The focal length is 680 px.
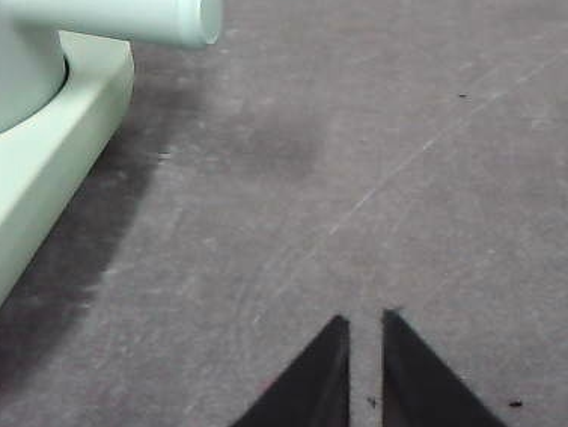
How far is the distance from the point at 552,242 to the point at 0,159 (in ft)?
0.81

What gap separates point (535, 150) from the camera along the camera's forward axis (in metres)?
0.38

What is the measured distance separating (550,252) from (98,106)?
225 mm

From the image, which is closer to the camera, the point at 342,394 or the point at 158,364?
the point at 342,394

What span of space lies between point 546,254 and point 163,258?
0.18m

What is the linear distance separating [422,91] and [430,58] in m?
0.06

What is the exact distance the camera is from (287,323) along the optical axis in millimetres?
283

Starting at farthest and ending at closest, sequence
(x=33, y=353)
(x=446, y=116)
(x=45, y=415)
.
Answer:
(x=446, y=116), (x=33, y=353), (x=45, y=415)

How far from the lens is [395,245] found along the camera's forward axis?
0.32 meters

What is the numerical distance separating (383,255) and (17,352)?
0.15 metres

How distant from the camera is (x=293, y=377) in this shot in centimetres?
9.9

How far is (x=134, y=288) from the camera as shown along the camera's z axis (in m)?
0.30

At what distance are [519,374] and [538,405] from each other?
0.56 inches

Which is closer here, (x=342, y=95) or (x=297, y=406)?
(x=297, y=406)

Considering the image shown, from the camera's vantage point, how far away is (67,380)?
0.27 m

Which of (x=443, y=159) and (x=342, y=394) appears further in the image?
(x=443, y=159)

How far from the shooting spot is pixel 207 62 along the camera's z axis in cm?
48.5

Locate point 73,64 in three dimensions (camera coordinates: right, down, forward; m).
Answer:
(-0.105, -0.075, 0.351)

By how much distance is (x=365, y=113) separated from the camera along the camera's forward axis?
422mm

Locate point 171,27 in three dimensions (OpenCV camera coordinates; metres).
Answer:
(-0.043, -0.071, 0.263)

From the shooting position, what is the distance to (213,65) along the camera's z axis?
48.1 cm

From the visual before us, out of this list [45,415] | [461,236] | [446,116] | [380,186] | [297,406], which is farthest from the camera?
[446,116]

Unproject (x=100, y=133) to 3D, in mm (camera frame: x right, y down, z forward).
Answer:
(-88, -39, 339)
